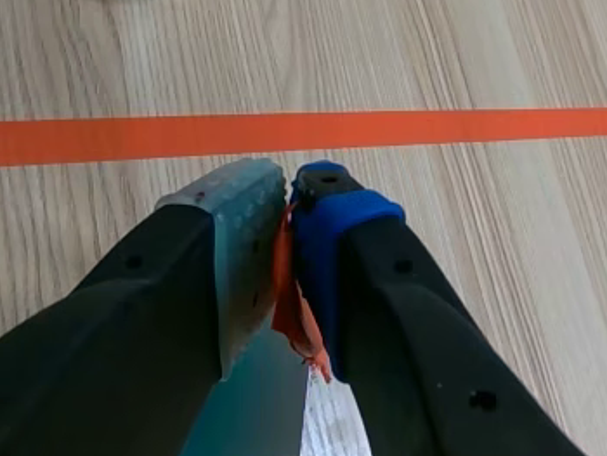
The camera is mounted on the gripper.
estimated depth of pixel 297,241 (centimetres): 12.2
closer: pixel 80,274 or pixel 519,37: pixel 80,274
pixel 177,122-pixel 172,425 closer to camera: pixel 172,425
